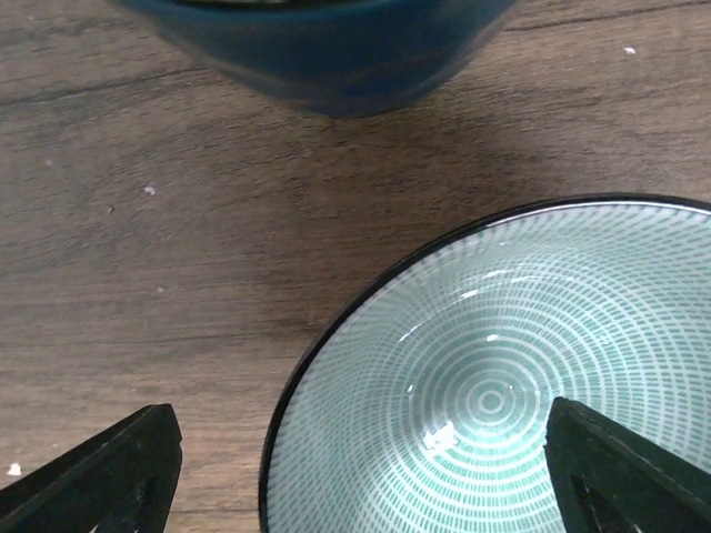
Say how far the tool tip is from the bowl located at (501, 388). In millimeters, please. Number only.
54
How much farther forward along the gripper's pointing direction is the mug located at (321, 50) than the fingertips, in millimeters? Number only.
52
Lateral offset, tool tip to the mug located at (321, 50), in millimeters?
left by 10
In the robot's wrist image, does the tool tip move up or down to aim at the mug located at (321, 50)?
up
